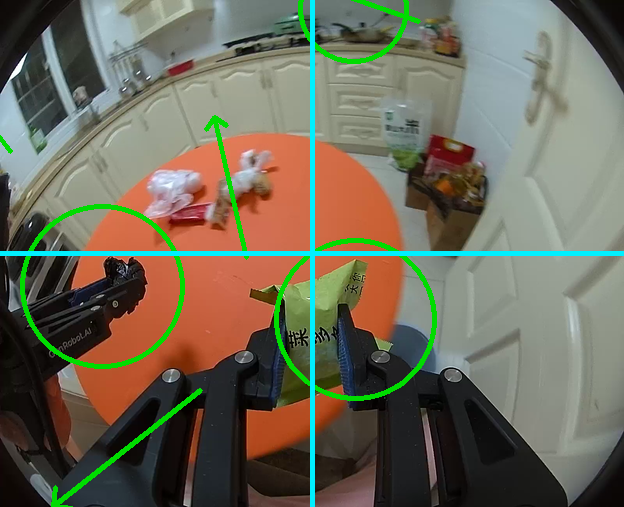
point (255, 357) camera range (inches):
3.0
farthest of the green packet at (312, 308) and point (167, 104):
point (167, 104)
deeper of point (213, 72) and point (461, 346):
point (213, 72)
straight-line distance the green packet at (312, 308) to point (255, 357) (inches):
1.6
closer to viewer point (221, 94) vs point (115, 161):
point (115, 161)
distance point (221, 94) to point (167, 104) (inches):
19.5
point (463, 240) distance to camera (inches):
37.6
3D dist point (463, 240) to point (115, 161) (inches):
84.4
